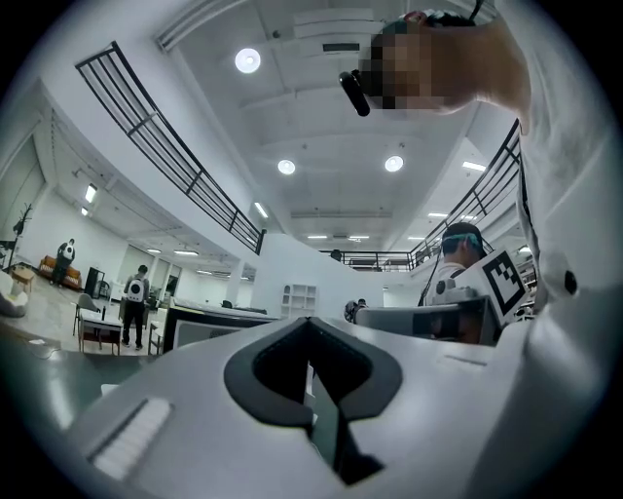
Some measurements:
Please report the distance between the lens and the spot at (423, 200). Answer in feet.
~16.5 ft
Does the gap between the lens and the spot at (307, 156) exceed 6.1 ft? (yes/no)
yes
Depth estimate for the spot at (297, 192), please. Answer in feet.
~20.1 ft
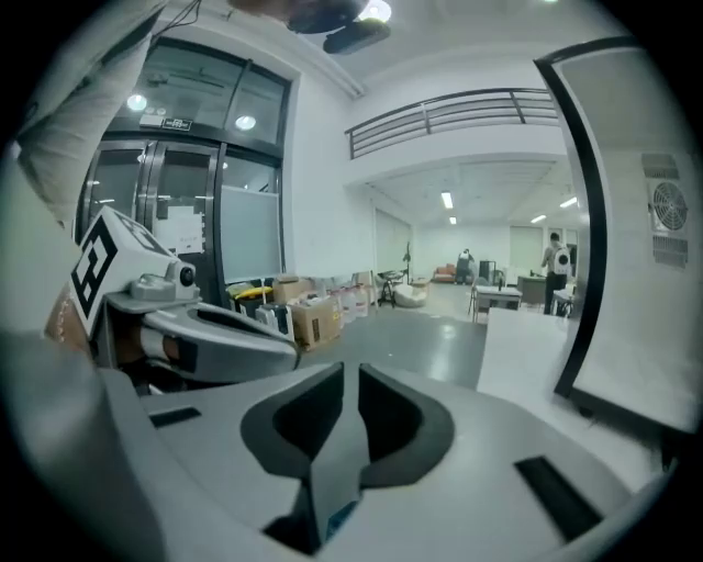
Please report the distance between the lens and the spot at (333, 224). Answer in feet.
~9.4 ft
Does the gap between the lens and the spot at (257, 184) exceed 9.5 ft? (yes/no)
no
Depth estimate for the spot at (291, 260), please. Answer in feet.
~7.5 ft
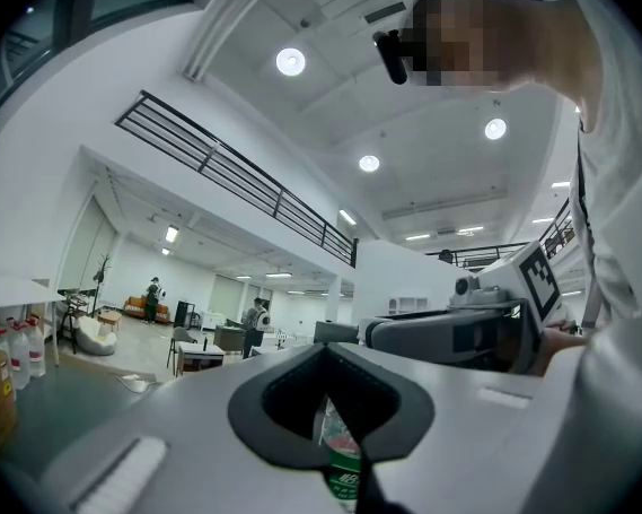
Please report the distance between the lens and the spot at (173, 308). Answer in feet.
~16.4 ft
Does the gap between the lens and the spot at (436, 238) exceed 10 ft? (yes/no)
yes
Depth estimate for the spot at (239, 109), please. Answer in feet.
~9.1 ft
